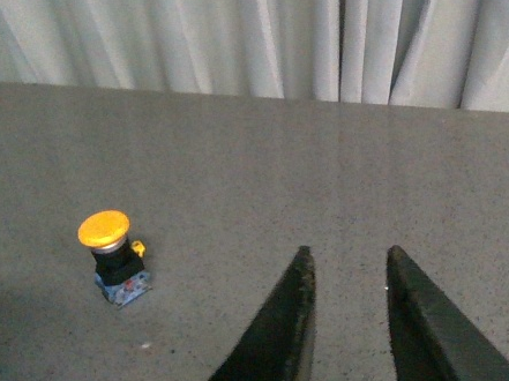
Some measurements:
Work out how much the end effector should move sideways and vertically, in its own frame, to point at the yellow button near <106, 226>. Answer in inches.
Left 6.7in and down 6.2in.
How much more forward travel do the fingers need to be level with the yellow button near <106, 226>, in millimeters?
208mm.
